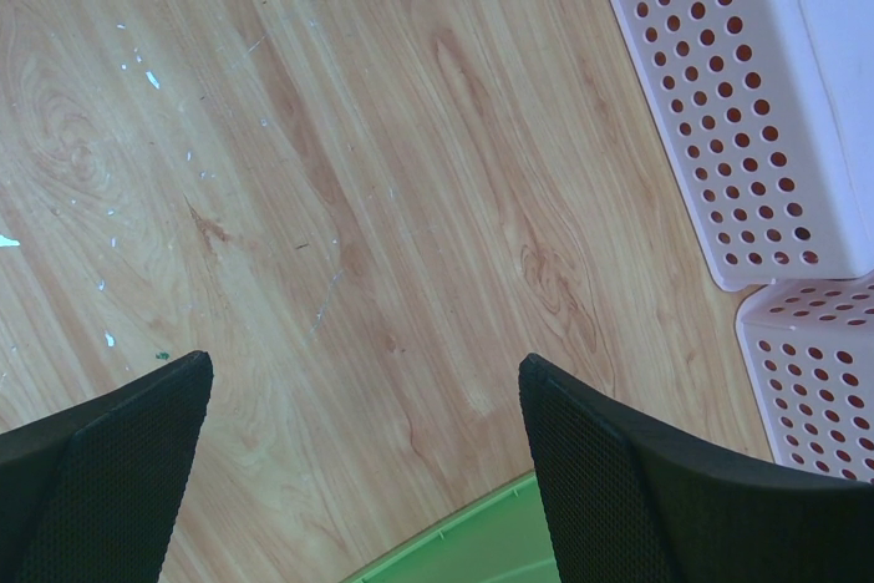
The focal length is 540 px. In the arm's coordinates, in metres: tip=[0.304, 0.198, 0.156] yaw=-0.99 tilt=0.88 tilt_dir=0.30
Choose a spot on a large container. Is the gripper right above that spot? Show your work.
Large container: pixel (780, 77)
Where the gripper would land: (292, 325)
Offset right in the image: about 0.229 m
Offset up in the image: about 0.123 m
Image right, in the arm's axes = (cos(yaw), sin(yaw)) = (cos(-0.99), sin(-0.99)) = (0.549, -0.836)
Image up, in the arm's axes = (-sin(yaw), cos(yaw)) = (0.836, 0.549)
Move = offset right * image right + offset up * image up = 0.229 * (0.549, -0.836) + 0.123 * (0.836, 0.549) = (0.229, -0.124) m
Goal = tip + move = (0.304, 0.198) + (0.229, -0.124) = (0.533, 0.074) m
Distance to move = sqrt(0.229^2 + (-0.124)^2) = 0.260 m
Lined up (within 0.02 m)? 0.260 >= 0.02, so no
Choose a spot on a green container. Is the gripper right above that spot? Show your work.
Green container: pixel (483, 554)
Where the gripper would land: (292, 325)
Offset right in the image: about 0.111 m
Offset up in the image: about -0.140 m
Image right, in the arm's axes = (cos(yaw), sin(yaw)) = (cos(-0.99), sin(-0.99)) = (0.549, -0.836)
Image up, in the arm's axes = (-sin(yaw), cos(yaw)) = (0.836, 0.549)
Move = offset right * image right + offset up * image up = 0.111 * (0.549, -0.836) + (-0.140) * (0.836, 0.549) = (-0.056, -0.170) m
Goal = tip + move = (0.304, 0.198) + (-0.056, -0.170) = (0.248, 0.028) m
Distance to move = sqrt((-0.056)^2 + (-0.170)^2) = 0.179 m
Lined up (within 0.02 m)? 0.179 >= 0.02, so no
